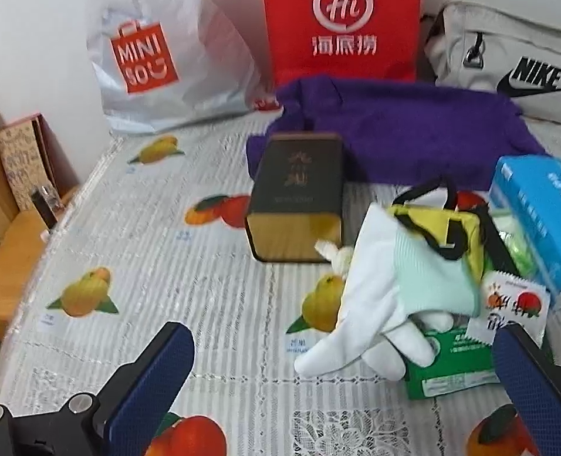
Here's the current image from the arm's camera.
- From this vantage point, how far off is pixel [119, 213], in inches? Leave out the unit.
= 15.9
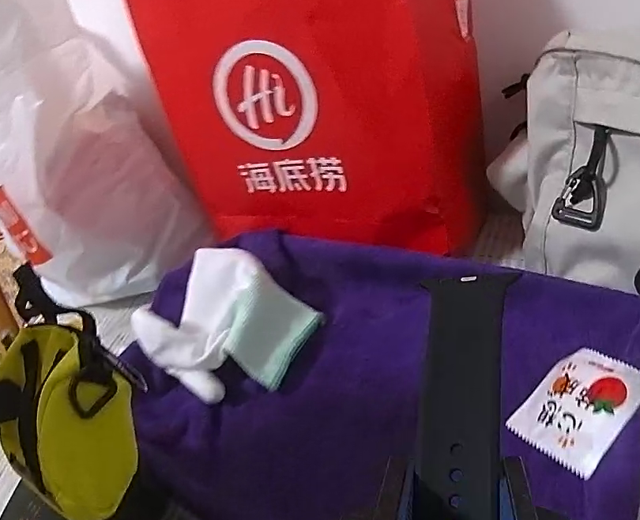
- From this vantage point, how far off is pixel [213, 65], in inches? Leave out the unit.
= 13.0
